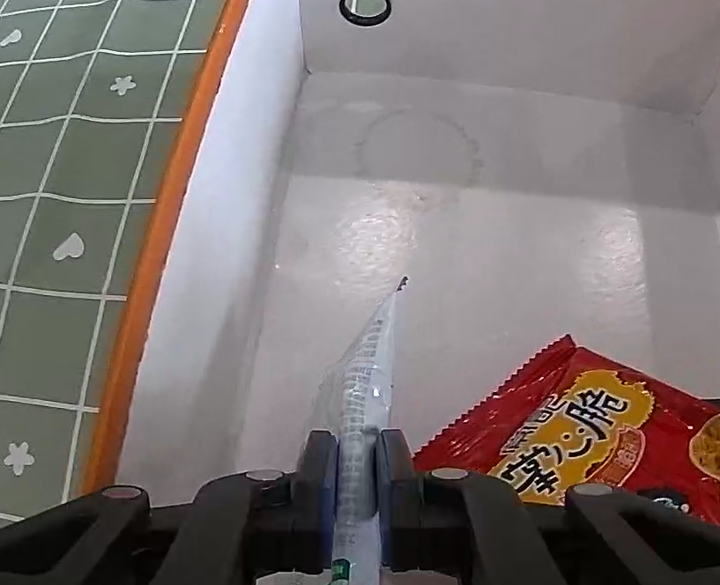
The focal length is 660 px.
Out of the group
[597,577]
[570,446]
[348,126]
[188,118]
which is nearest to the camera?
[597,577]

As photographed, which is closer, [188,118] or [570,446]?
[188,118]

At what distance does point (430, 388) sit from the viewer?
247 mm

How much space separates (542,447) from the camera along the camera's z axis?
0.607ft

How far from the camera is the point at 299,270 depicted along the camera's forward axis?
0.883 feet

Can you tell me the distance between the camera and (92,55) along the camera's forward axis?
13.02 inches

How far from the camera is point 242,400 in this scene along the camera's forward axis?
24.4cm

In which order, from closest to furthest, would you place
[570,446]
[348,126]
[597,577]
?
1. [597,577]
2. [570,446]
3. [348,126]

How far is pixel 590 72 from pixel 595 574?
0.268 m

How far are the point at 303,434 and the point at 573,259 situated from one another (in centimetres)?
13.4

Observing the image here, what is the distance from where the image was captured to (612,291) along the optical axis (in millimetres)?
263

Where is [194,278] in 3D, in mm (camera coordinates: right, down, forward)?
(-45, -4, 176)

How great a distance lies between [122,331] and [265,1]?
14.1cm

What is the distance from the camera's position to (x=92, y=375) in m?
0.248

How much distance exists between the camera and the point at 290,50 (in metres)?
0.272

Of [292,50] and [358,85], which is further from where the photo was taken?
[358,85]

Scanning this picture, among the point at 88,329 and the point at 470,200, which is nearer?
the point at 88,329

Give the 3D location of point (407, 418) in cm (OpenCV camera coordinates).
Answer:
(1.8, 4.7, 24.3)

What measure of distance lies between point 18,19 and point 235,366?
0.287 metres

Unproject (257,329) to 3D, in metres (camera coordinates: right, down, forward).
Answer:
(-0.040, 0.014, 0.257)

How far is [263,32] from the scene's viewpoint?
22.2cm

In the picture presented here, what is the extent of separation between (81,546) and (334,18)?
264 mm

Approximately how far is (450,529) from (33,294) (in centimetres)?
23.5
